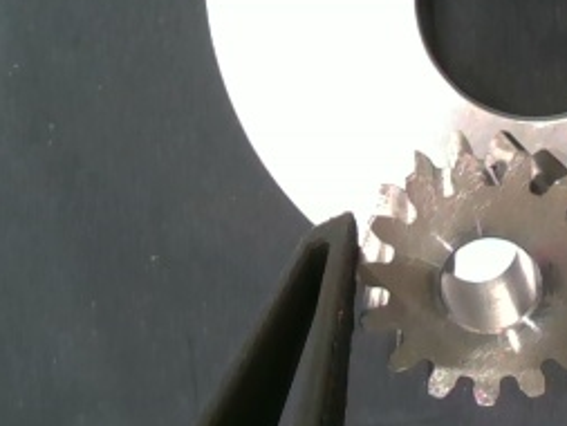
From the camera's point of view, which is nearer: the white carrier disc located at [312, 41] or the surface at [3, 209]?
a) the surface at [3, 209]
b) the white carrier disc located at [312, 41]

b

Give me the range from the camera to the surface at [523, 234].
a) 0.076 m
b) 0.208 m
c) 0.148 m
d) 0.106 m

d

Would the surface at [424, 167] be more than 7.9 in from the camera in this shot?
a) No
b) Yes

a

